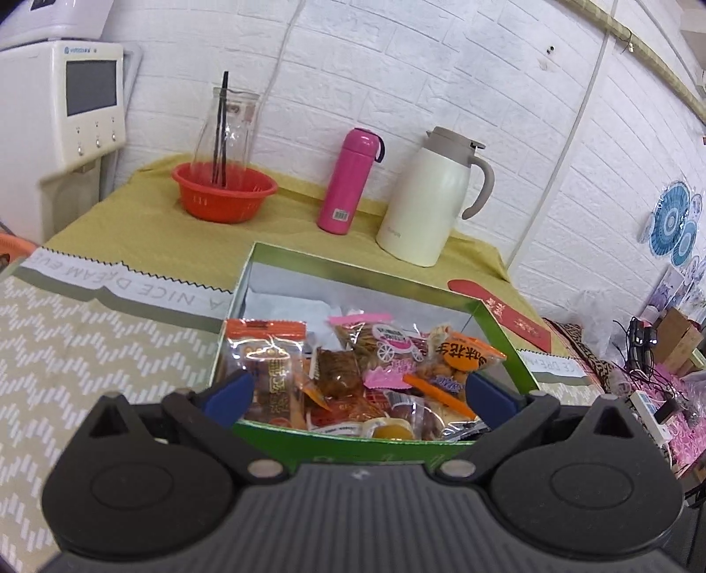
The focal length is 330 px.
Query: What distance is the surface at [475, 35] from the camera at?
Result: Roughly 48.7 cm
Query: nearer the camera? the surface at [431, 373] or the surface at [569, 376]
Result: The surface at [431, 373]
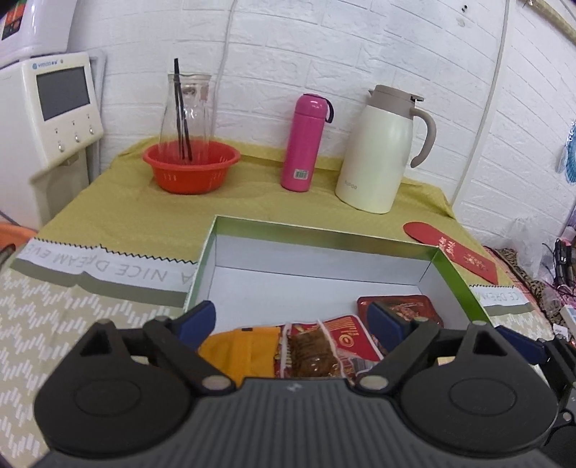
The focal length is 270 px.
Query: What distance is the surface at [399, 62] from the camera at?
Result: Roughly 47.5 cm
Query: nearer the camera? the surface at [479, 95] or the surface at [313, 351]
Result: The surface at [313, 351]
